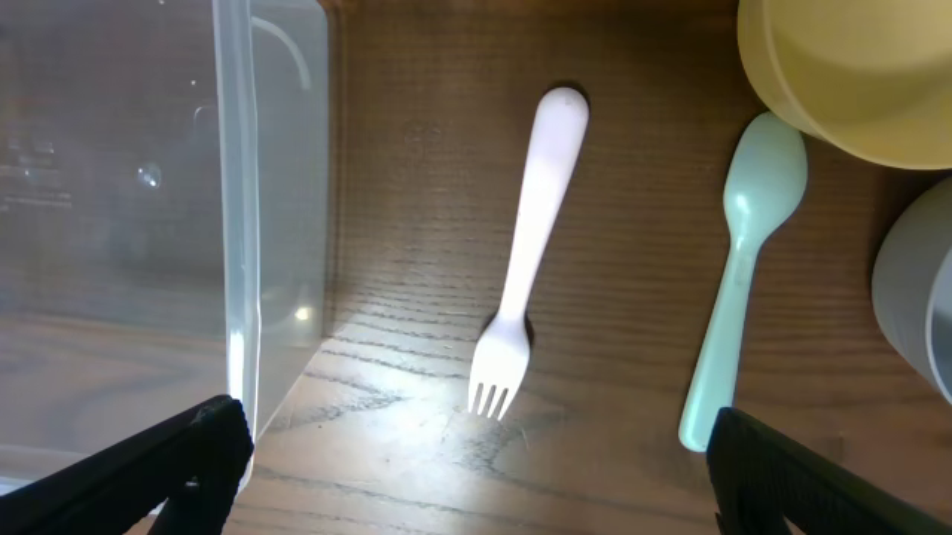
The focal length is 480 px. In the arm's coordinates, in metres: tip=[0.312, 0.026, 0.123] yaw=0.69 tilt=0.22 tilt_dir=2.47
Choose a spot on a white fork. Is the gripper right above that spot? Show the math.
White fork: pixel (519, 254)
Going straight down, the gripper lands at: (486, 280)
Error right in the image ≈ 0.016 m
Error up in the image ≈ 0.013 m
Image right, in the arm's axes = (cos(yaw), sin(yaw)) = (cos(0.69), sin(0.69)) = (0.771, 0.637)
Image up, in the arm's axes = (-sin(yaw), cos(yaw)) = (-0.637, 0.771)
Move = error right * image right + error up * image up = 0.016 * (0.771, 0.637) + 0.013 * (-0.637, 0.771) = (0.004, 0.020) m
Target = tip + move = (0.312, 0.026) + (0.004, 0.020) = (0.316, 0.046) m
Distance to move = sqrt(0.004^2 + 0.020^2) = 0.02040 m
Lined up (within 0.02 m)? 0.02040 >= 0.02, so no
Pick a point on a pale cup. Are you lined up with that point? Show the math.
Pale cup: pixel (927, 297)
Going straight down, the gripper lands at: (486, 280)
Error right in the image ≈ 0.160 m
Error up in the image ≈ 0.008 m, after correcting for the viewing angle (in raw pixels, the point is below the landing spot)
Image right, in the arm's axes = (cos(yaw), sin(yaw)) = (cos(0.69), sin(0.69)) = (0.771, 0.637)
Image up, in the arm's axes = (-sin(yaw), cos(yaw)) = (-0.637, 0.771)
Move = error right * image right + error up * image up = 0.160 * (0.771, 0.637) + 0.008 * (-0.637, 0.771) = (0.118, 0.108) m
Target = tip + move = (0.312, 0.026) + (0.118, 0.108) = (0.430, 0.134) m
Distance to move = sqrt(0.118^2 + 0.108^2) = 0.160 m
Lined up (within 0.02 m)? 0.160 >= 0.02, so no
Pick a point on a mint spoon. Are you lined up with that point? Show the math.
Mint spoon: pixel (744, 268)
Going straight down, the gripper lands at: (486, 280)
Error right in the image ≈ 0.115 m
Error up in the image ≈ 0.009 m
Image right, in the arm's axes = (cos(yaw), sin(yaw)) = (cos(0.69), sin(0.69)) = (0.771, 0.637)
Image up, in the arm's axes = (-sin(yaw), cos(yaw)) = (-0.637, 0.771)
Move = error right * image right + error up * image up = 0.115 * (0.771, 0.637) + 0.009 * (-0.637, 0.771) = (0.083, 0.080) m
Target = tip + move = (0.312, 0.026) + (0.083, 0.080) = (0.395, 0.106) m
Distance to move = sqrt(0.083^2 + 0.080^2) = 0.115 m
Lined up (within 0.02 m)? 0.115 >= 0.02, so no
